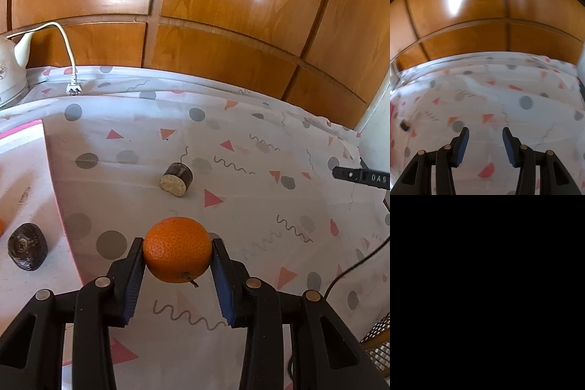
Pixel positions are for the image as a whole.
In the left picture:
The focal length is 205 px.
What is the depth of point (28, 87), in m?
0.350
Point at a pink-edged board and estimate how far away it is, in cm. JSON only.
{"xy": [30, 172], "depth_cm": 21.5}
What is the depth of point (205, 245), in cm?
10.0
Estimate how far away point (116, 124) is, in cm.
30.8
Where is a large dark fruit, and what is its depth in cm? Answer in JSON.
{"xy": [28, 245], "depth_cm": 14.1}
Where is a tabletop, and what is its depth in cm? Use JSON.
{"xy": [245, 144], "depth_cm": 34.9}
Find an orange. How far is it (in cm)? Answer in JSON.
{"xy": [178, 248], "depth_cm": 9.4}
